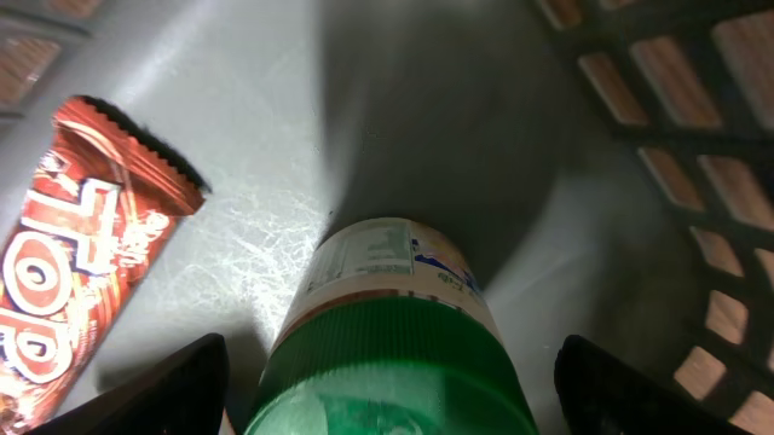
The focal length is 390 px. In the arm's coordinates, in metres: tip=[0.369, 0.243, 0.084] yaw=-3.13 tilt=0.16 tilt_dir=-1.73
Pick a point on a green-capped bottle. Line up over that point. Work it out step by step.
Green-capped bottle: at (387, 272)
Spot straight below the gripper: (386, 356)
Error right in the picture ≈ 0.000 m
Error up in the picture ≈ 0.017 m
Picture right, in the arm's axes = (cos(yaw), sin(yaw)) = (cos(-3.13), sin(-3.13)) = (-1.000, -0.012)
Picture up, in the arm's axes = (-sin(yaw), cos(yaw)) = (0.012, -1.000)
Move = error right × picture right + error up × picture up = 0.000 × (-1.000, -0.012) + 0.017 × (0.012, -1.000) = (0.000, -0.017) m
Target = tip + move = (0.369, 0.243) + (0.000, -0.017) = (0.369, 0.226) m
Length of the move = √(0.000² + (-0.017)²) = 0.017 m
Lined up before the move (within 0.02 m)? 0.017 < 0.02, so yes
